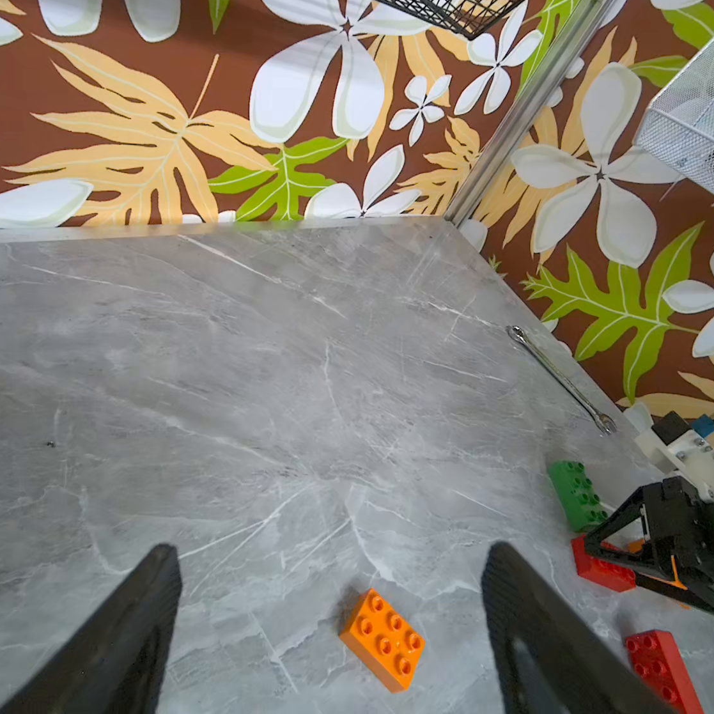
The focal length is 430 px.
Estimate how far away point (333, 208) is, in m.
0.649
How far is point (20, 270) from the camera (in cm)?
37.3
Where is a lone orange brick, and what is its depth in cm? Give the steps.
Position in the image: (385, 638)
Edge pixels: (364, 662), (406, 622)
Size in pixels = sqrt((406 - 364)^2 + (662 - 622)^2) = 58 px
Physical size: about 3.6 cm
Distance from the camera = focal length * physical size / size in pixels = 430 * 3.6 / 58 = 26.7 cm
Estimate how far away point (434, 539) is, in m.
0.367
